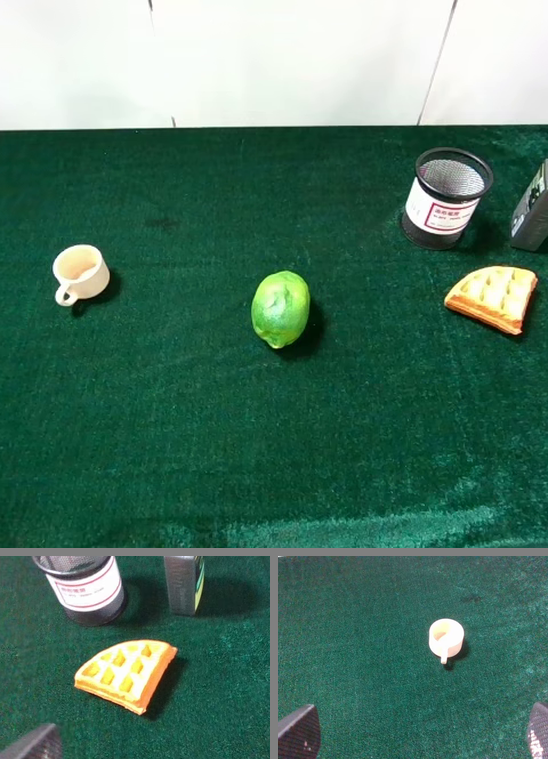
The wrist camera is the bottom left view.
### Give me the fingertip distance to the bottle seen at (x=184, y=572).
30.5 centimeters.

